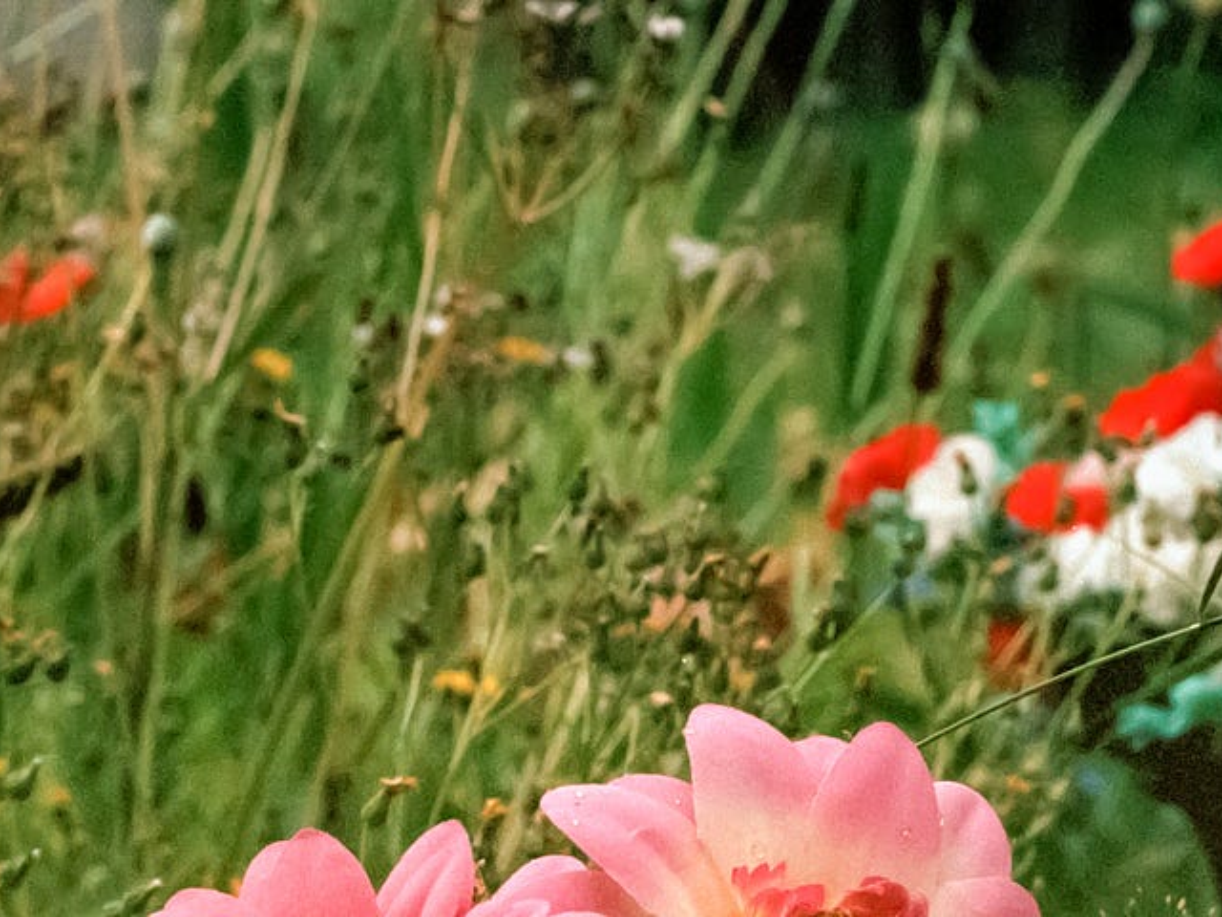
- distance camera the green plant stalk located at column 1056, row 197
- It's about 157 centimeters away.
